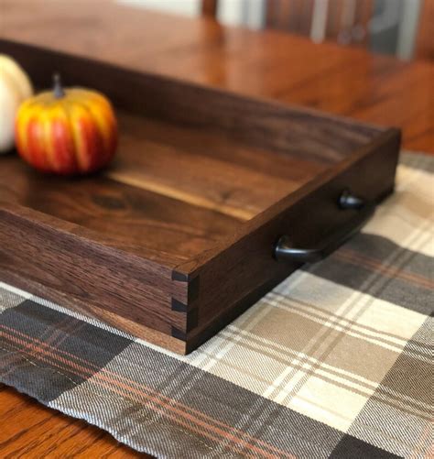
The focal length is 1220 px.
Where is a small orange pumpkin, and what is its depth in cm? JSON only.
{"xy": [66, 130], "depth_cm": 89.9}
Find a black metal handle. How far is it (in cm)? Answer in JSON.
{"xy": [333, 238], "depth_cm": 78.9}
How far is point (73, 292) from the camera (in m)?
0.751
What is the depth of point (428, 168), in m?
0.977
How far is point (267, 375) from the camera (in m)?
0.713
